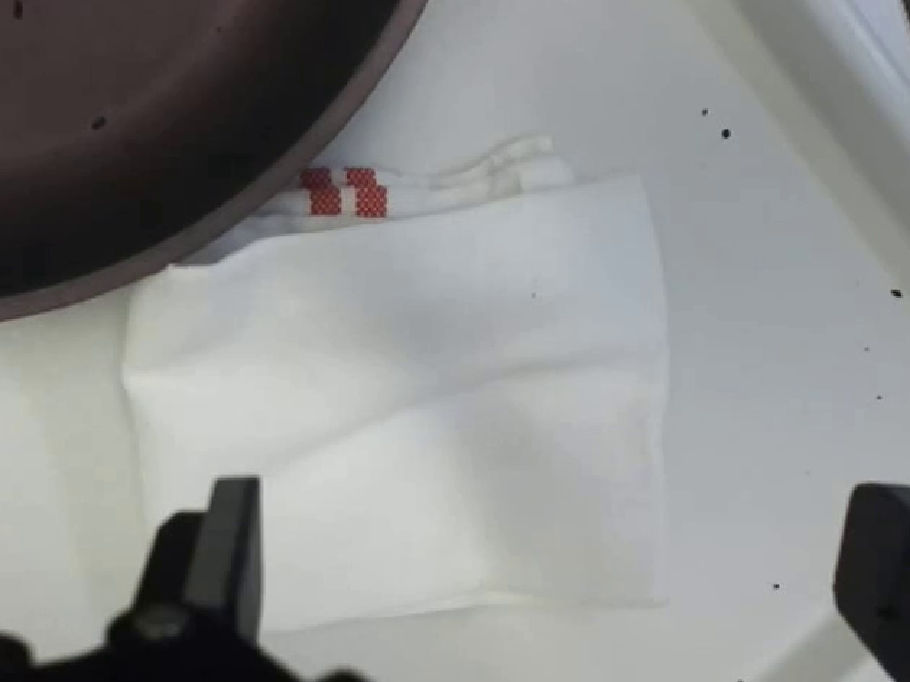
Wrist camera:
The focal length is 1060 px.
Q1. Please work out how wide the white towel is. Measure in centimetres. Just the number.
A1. 17.9

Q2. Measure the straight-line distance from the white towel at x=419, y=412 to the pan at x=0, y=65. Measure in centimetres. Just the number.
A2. 17.1

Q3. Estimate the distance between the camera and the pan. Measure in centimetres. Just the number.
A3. 32.4

